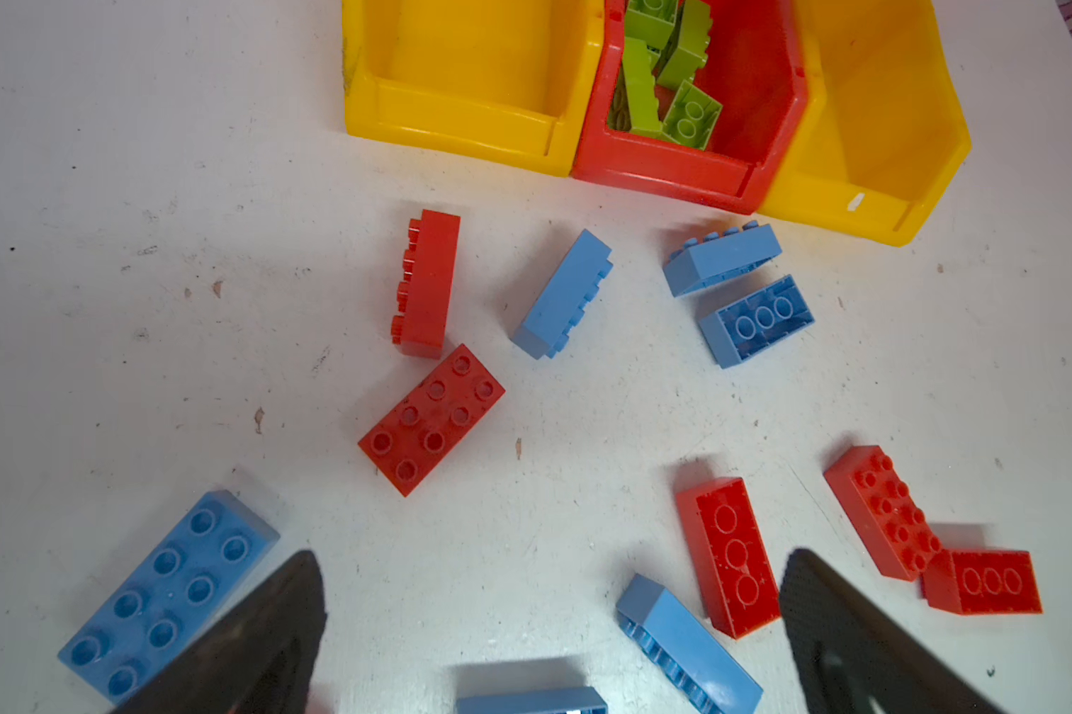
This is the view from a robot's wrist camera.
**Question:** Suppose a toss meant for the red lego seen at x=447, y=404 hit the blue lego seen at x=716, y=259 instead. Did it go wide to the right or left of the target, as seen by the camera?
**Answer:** right

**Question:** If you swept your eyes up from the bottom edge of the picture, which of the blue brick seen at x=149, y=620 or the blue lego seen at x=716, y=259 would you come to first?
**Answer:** the blue brick

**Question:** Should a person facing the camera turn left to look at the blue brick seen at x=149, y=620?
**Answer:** no

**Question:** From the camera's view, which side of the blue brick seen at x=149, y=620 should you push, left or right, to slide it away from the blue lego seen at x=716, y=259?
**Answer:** right

